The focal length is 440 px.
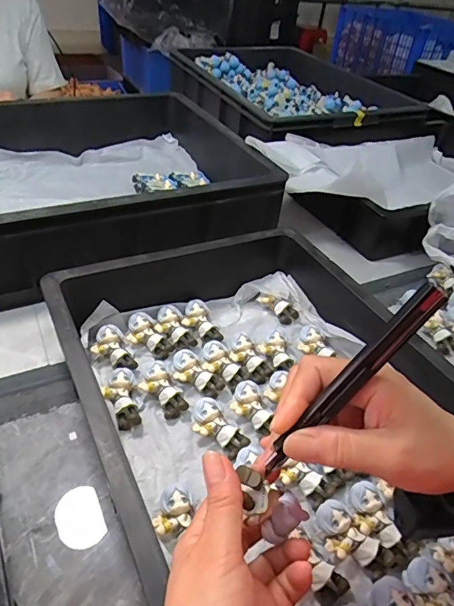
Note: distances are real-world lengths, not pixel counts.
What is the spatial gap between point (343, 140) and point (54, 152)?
1.838 feet

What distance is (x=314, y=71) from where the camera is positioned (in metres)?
1.169

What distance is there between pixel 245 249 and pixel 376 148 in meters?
0.472

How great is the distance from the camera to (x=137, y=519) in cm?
28.1

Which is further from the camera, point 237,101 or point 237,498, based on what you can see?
point 237,101

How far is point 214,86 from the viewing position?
996mm

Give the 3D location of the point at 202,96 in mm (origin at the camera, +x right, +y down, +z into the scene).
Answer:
(-61, -504, 1097)

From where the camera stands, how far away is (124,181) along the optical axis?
0.836 meters

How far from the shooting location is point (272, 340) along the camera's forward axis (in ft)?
1.711

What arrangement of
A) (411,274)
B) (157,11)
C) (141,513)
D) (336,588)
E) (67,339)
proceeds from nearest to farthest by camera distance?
(141,513) < (336,588) < (67,339) < (411,274) < (157,11)

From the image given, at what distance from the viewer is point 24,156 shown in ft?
2.679

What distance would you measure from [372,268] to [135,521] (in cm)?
55.5

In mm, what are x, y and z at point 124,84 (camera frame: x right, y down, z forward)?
(-543, -1159, 2370)

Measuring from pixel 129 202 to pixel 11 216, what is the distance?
0.443ft

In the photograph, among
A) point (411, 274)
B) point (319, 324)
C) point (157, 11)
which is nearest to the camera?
point (319, 324)

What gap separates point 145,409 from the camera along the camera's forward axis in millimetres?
449

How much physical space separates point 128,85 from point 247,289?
7.015ft

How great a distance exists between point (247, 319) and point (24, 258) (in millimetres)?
286

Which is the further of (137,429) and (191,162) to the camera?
(191,162)

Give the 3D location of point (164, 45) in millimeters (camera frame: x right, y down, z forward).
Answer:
(-274, -1136, 1982)

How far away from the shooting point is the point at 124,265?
0.497 meters

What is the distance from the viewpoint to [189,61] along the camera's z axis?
1118 mm

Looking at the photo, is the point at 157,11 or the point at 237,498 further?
the point at 157,11
